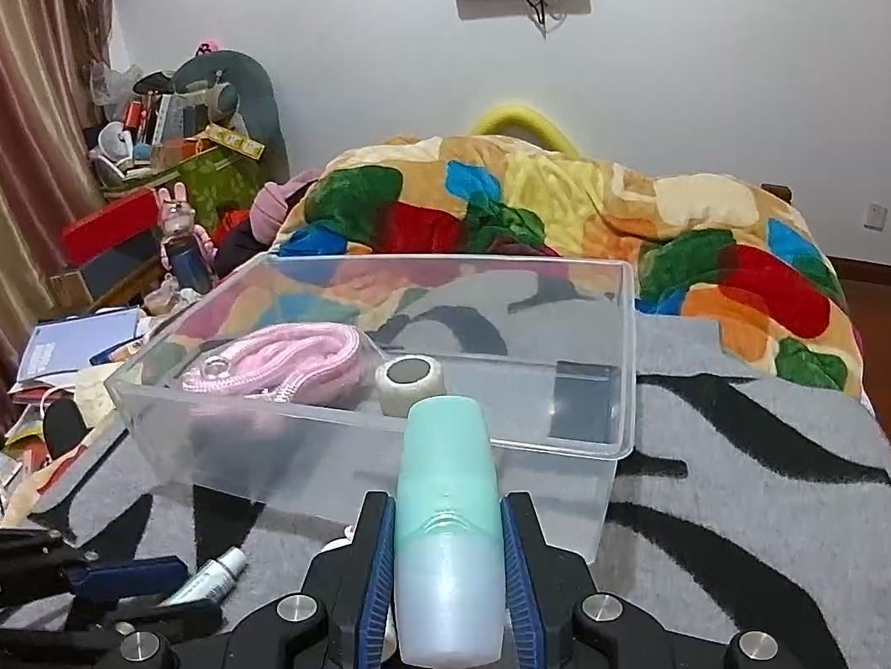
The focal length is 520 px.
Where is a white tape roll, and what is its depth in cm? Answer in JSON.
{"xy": [407, 380], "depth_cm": 30.4}
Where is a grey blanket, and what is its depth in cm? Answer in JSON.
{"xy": [762, 505], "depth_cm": 21.2}
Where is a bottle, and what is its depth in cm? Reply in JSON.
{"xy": [449, 524], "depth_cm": 11.1}
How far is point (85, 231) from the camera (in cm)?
103.0
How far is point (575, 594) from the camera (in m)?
0.085
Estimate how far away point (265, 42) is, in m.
1.545
